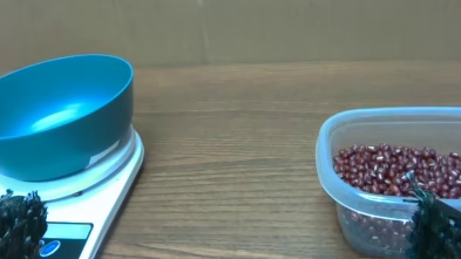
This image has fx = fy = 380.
(1) Do we move right or left to line up with the blue bowl at pixel <48, 115>?
Solution: Left
(2) Compute the lateral displacement of the white scale at pixel <85, 196> from the center of the fingertips.
Solution: 5.3 inches to the left
